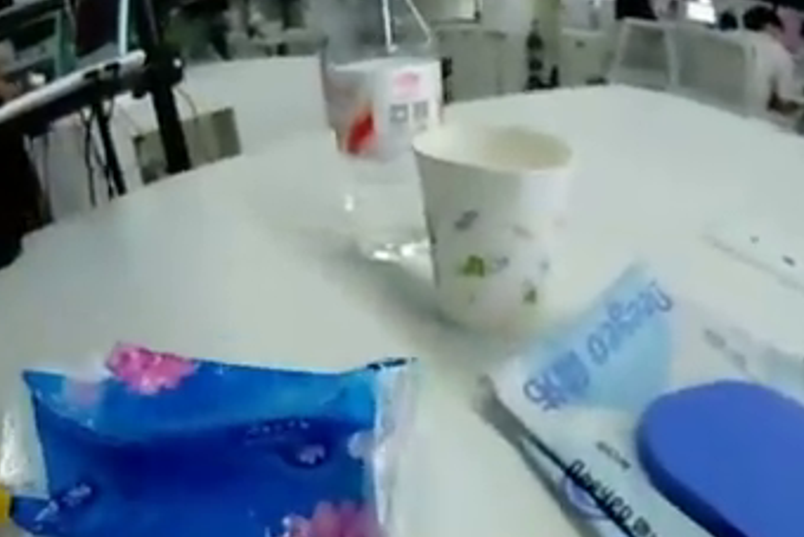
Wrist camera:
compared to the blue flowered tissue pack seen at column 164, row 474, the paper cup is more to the right in this shot.
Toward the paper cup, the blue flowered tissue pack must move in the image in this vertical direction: up.
